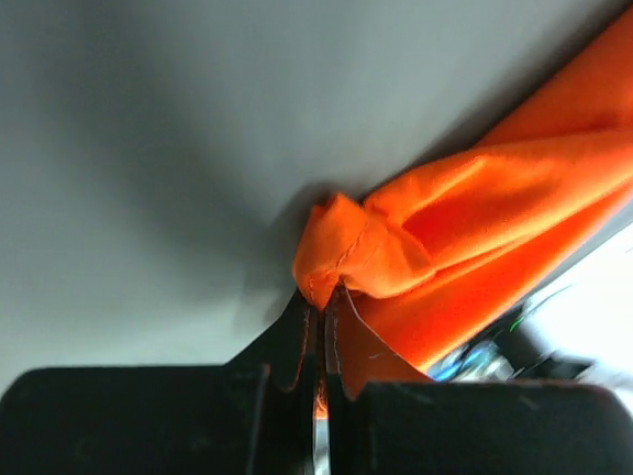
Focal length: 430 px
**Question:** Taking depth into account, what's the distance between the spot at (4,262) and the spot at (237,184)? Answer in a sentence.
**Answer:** The spot at (4,262) and the spot at (237,184) sit about 1.7 in from each other.

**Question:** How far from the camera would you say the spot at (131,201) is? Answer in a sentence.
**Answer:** The spot at (131,201) appears at a camera distance of 3.1 in.

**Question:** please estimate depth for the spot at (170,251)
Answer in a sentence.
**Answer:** The camera sees the spot at (170,251) at a depth of 3.9 in.

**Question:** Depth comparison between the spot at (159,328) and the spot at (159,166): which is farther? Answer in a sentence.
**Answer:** As for the spot at (159,328) and the spot at (159,166), the farther away is the spot at (159,328).

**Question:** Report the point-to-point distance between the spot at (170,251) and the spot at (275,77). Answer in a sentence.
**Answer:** The 3D distance between the spot at (170,251) and the spot at (275,77) comes to 1.9 in.

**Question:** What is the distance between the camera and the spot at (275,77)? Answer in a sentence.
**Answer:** The depth at the spot at (275,77) is 2.7 in.

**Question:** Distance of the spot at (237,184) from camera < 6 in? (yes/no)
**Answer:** yes

